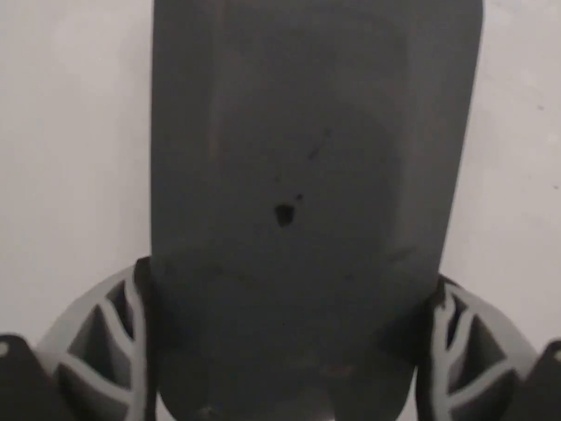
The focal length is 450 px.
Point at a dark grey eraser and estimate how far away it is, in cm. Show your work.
Location: (315, 145)
Opposite edges: (150, 163), (458, 174)
Apparent span = sqrt((458 - 150)**2 + (174 - 163)**2) = 308 px
True span ~ 6.3 cm
Distance from the camera = focal length * true span / apparent span = 450 * 6.3 / 308 = 9.2 cm
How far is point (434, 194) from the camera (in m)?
0.09
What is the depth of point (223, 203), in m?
0.09
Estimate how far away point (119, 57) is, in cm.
10.7
